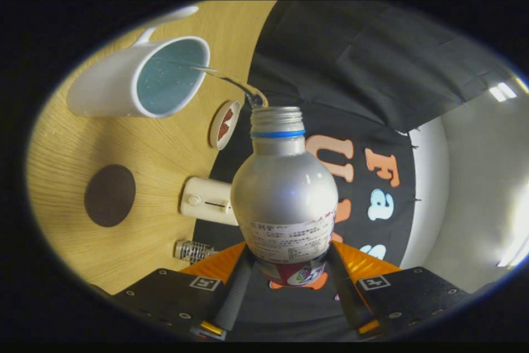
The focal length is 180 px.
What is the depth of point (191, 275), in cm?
7.6
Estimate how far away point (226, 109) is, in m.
0.502
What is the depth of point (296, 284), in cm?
12.4
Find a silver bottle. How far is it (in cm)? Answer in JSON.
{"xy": [284, 190], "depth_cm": 8.9}
